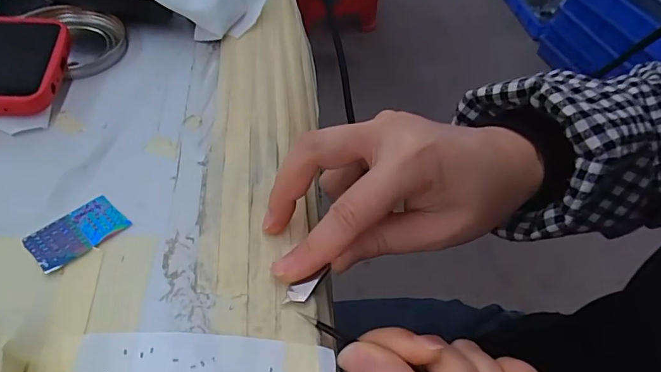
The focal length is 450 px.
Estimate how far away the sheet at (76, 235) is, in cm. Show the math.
Opposite edges: (33, 258), (118, 210)
Physical size ≈ 4.8 cm
Size in the image = √((118 − 33)² + (258 − 210)²) = 98 px
Distance = focal length × physical size ÷ size in the image = 450 × 4.8 ÷ 98 = 22.0 cm
